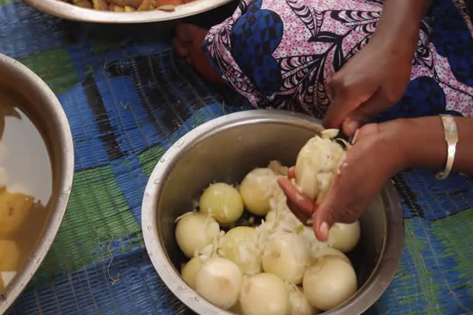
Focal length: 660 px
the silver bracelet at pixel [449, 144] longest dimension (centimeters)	6.3
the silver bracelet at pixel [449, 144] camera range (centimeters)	66.9
